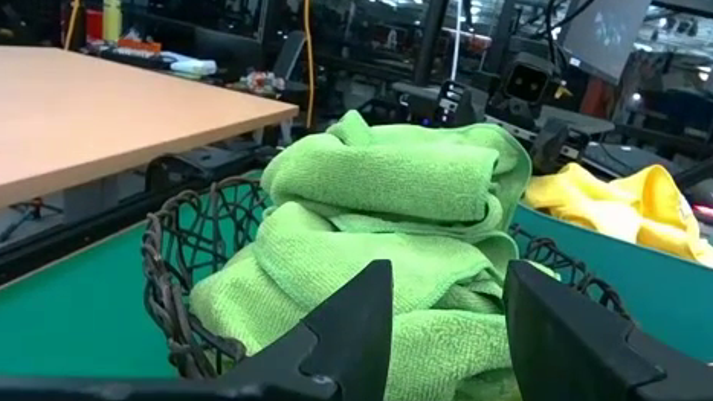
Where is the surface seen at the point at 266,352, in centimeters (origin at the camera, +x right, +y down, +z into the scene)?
(-1.2, 2.0, 6.6)

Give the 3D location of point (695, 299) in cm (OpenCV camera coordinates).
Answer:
(31.0, 9.1, 42.9)

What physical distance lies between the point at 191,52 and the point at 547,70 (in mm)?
2279

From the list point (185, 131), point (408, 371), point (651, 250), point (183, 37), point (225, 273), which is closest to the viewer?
point (408, 371)

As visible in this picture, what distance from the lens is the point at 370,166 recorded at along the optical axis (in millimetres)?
289

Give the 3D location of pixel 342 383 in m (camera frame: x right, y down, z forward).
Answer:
(-0.002, 0.022, 0.059)

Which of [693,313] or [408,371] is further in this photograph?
[693,313]

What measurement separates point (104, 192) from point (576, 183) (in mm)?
571

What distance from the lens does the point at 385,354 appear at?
9.2cm

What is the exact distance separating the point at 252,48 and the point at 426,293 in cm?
242.4

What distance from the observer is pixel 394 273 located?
0.803 feet

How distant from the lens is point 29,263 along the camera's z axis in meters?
0.44

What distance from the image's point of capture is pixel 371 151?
0.29 metres

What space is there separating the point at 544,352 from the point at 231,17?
3845 millimetres

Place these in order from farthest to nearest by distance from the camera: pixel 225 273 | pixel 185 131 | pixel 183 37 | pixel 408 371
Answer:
pixel 183 37 → pixel 185 131 → pixel 225 273 → pixel 408 371

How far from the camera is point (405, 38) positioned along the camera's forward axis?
11.317 feet

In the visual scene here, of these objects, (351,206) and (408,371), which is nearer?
(408,371)

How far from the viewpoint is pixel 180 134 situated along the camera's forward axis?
860 millimetres

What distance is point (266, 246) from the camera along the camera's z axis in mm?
268

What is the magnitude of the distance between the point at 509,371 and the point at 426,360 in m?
0.04

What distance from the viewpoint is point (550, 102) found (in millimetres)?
620

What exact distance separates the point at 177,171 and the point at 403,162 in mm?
481

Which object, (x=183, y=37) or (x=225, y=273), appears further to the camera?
(x=183, y=37)
